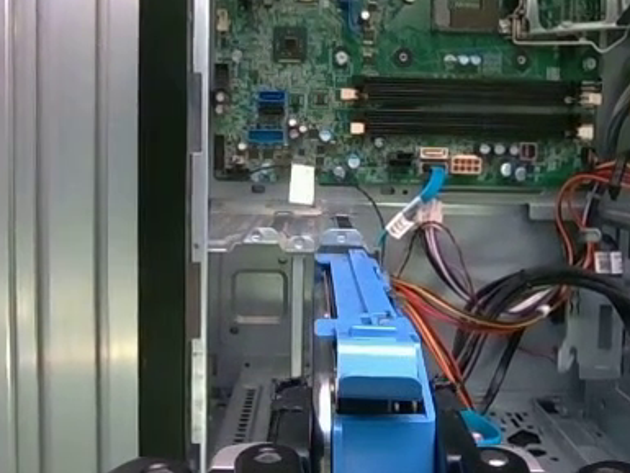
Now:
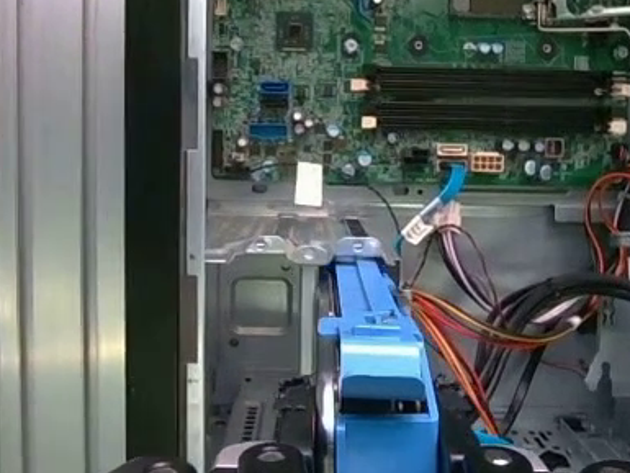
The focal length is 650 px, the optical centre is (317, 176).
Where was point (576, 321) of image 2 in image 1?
[546, 309]
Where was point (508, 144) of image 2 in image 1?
[485, 148]
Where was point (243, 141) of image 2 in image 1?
[242, 145]
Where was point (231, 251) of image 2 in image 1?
[231, 241]
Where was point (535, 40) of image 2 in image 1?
[511, 52]
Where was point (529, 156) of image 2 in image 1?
[505, 159]
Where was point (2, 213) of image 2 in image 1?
[21, 211]
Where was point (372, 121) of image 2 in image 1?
[360, 127]
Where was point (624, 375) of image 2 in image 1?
[589, 358]
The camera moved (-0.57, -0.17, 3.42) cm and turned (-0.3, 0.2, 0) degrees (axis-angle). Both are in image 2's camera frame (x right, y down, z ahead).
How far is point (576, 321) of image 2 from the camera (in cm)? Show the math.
Same point in image 1: (546, 309)
Lens distortion: small
With the camera's turn undone = (546, 309) rotated by (0.3, -0.2, 0) degrees = (543, 305)
Shift in x = 543 - 576 = -33 px
Pixels from centre = 543 - 317 = 226 px
Depth = (focal length * move right - pixels from centre * move ahead) / shift = (650 * (-0.57) - 226 * 3.42) / (-33) = (-370.5 - 772.92) / (-33) = -1143.42 / (-33) = 34.6 cm
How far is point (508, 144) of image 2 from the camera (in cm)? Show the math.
Same point in image 1: (485, 148)
Lens distortion: small
With the camera's turn undone = (485, 148) rotated by (0.3, -0.2, 0) degrees = (483, 145)
Shift in x = 483 - 508 = -25 px
Pixels from centre = 483 - 317 = 166 px
Depth = (focal length * move right - pixels from centre * move ahead) / shift = (650 * (-0.57) - 166 * 3.42) / (-25) = (-370.5 - 567.72) / (-25) = -938.22 / (-25) = 37.5 cm
